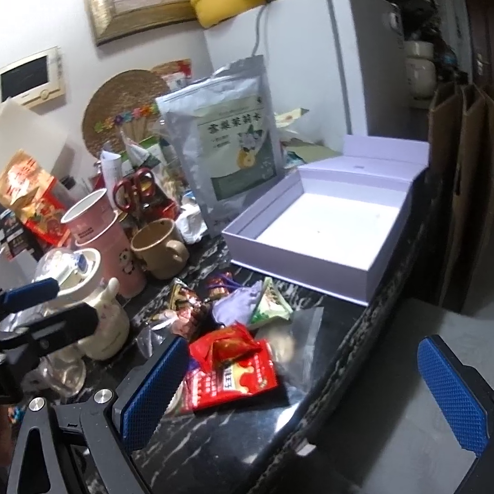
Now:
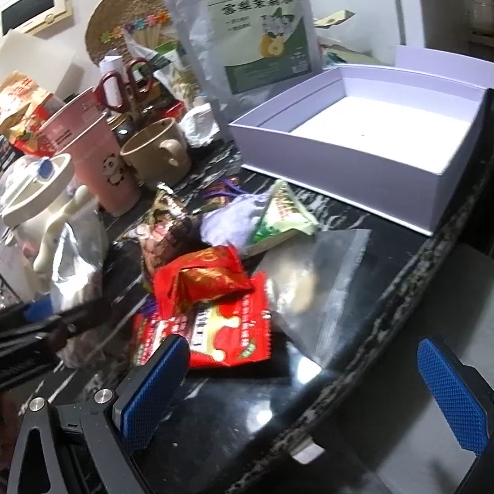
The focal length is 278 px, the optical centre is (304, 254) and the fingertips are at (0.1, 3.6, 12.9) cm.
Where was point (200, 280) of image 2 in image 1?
[227, 346]
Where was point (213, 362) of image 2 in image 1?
[240, 394]
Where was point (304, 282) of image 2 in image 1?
[288, 343]
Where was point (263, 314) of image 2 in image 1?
[269, 362]
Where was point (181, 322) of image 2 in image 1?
[212, 374]
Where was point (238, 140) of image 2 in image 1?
[227, 244]
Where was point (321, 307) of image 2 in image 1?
[300, 356]
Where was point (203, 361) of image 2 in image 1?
[233, 395]
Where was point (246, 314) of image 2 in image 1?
[257, 364]
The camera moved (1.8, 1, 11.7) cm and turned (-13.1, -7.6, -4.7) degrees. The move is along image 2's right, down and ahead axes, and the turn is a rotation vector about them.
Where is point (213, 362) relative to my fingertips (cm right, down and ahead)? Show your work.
Match in image 1: (240, 394)
Lens distortion: too large to triangulate
Depth by eye ≈ 14.3 cm
Right of the camera ≈ -5.2 cm
Down from the camera ≈ 6.1 cm
From the fingertips = (right, down, depth) - fingertips = (-5.2, 6.1, 14.3) - (0.1, 3.6, 12.9) = (-5.3, 2.5, 1.4) cm
Would the fingertips close on that exact spot? no
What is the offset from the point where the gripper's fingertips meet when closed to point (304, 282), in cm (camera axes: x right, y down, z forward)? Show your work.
Match in image 1: (288, 343)
Lens distortion: too large to triangulate
Depth by eye ≈ 17.8 cm
Right of the camera = (x - centre x) × depth / focal length = (304 - 304) × 17.8 / 278 = 0.0 cm
Down from the camera = (y - centre y) × depth / focal length = (282 - 254) × 17.8 / 278 = 1.8 cm
From the fingertips = (right, down, depth) - fingertips = (0.0, 1.8, 17.8) - (0.1, 3.6, 12.9) = (-0.1, -1.8, 4.9) cm
Would the fingertips close on that exact spot? no
